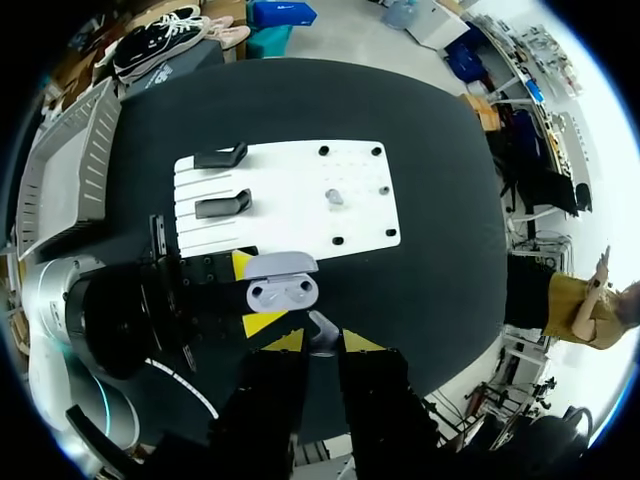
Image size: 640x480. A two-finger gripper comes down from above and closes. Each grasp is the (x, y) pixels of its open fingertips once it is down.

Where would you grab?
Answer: [[224, 191], [227, 225]]

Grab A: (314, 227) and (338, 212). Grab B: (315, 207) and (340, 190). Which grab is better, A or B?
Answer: B

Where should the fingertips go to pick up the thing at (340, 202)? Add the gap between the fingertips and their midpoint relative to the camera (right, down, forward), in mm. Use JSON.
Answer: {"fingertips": [[311, 181], [350, 217]], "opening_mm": 67, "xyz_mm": [9, -64, 257]}

